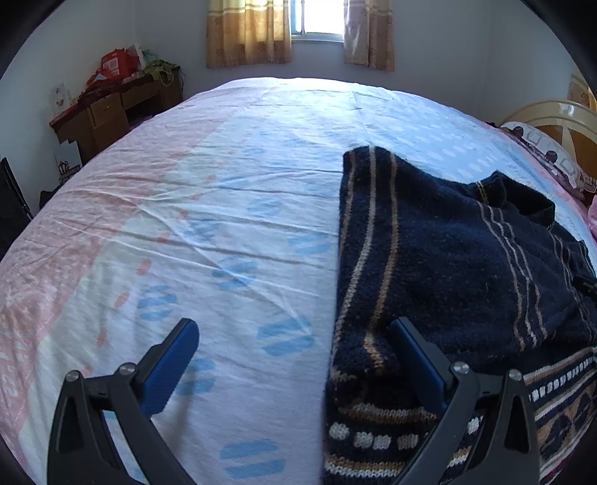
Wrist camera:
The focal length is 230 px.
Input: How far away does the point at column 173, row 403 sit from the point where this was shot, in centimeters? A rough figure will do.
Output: 9cm
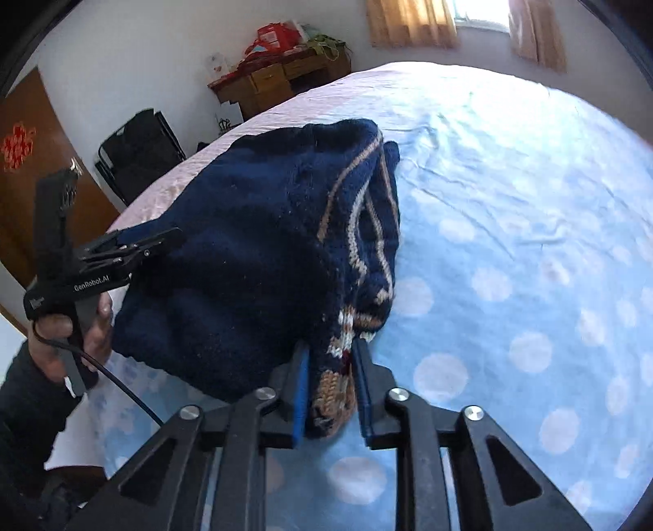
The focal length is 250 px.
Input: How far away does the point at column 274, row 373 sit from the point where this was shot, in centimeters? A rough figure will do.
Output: 9cm
